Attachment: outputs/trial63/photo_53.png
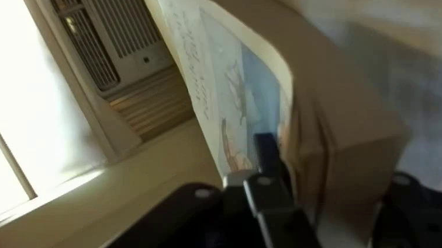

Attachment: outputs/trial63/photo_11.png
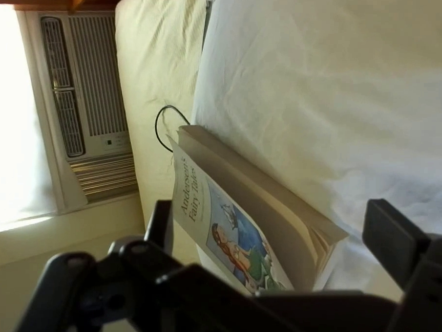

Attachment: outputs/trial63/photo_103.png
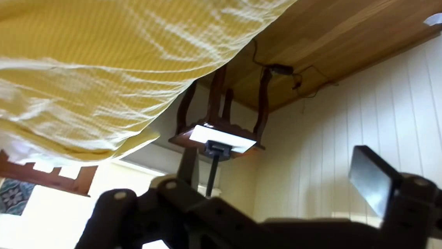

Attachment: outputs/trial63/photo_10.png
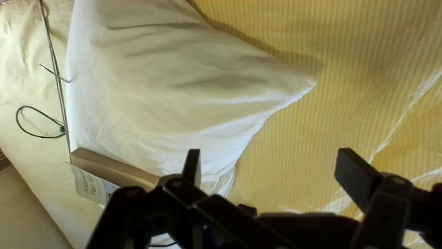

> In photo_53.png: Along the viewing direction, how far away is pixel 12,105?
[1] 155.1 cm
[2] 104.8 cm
2
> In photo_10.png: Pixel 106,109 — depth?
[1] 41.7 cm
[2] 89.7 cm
1
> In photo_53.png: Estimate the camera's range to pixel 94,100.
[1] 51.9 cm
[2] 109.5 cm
2
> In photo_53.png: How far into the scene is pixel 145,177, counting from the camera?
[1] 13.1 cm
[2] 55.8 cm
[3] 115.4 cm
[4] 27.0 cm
3
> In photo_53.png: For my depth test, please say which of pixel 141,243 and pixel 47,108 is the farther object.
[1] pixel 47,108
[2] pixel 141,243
1
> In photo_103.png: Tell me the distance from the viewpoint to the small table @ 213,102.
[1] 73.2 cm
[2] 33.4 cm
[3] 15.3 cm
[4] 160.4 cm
4
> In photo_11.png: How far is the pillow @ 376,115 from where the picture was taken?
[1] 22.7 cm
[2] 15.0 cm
1
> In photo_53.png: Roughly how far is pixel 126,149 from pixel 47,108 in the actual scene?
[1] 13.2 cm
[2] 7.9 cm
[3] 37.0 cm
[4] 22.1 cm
4
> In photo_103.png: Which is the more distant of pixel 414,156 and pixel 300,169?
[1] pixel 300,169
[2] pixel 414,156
1
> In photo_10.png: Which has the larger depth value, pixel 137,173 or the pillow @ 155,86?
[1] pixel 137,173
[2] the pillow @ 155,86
1
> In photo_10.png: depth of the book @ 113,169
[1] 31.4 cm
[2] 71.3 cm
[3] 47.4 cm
3
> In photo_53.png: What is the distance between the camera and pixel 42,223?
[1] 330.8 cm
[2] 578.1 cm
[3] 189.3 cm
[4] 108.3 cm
4
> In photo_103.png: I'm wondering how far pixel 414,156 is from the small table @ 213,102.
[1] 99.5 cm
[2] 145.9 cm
1
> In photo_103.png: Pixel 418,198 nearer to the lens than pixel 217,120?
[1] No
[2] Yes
2
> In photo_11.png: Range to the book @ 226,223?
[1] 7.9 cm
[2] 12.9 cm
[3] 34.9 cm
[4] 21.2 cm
3
